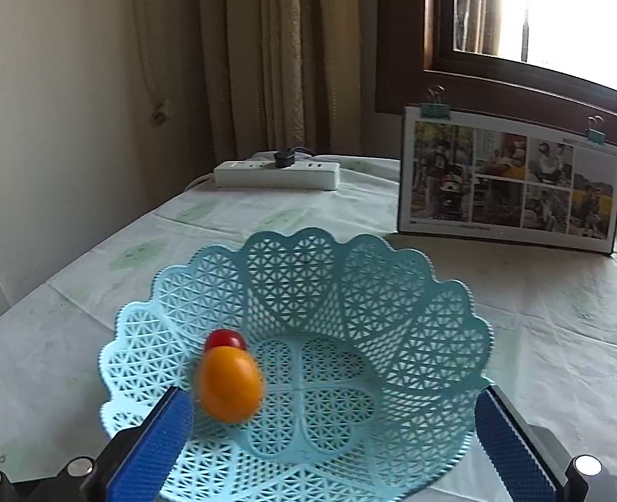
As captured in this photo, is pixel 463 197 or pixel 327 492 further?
pixel 463 197

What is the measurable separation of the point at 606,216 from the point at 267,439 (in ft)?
1.48

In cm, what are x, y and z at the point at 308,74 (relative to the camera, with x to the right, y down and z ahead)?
(-0.4, -38.9, 73.6)

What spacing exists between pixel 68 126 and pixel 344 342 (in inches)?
26.06

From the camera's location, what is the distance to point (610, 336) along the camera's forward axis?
23.1 centimetres

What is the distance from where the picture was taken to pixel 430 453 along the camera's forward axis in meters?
0.14

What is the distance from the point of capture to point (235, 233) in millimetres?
401

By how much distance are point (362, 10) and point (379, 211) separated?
0.57 m

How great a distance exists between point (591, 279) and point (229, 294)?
1.195ft

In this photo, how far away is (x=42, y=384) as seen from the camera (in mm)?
216

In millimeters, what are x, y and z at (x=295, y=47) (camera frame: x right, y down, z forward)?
(-32, -427, 676)

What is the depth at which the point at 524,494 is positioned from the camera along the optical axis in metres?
0.06

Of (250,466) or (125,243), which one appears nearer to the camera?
(250,466)

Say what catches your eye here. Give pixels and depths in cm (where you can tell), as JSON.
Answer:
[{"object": "orange fruit", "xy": [230, 384], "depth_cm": 17.8}, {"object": "blue basket", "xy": [394, 281], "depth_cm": 25.2}, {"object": "pale tablecloth", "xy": [601, 328], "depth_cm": 24.1}, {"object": "small red tomato", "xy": [224, 339]}, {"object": "photo board", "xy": [509, 180], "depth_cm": 35.8}, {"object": "power strip", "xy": [275, 175], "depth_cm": 51.6}]

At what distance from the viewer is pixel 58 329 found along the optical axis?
0.894 ft

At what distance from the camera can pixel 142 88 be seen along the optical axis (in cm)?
69.1

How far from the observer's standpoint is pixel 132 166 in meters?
0.72
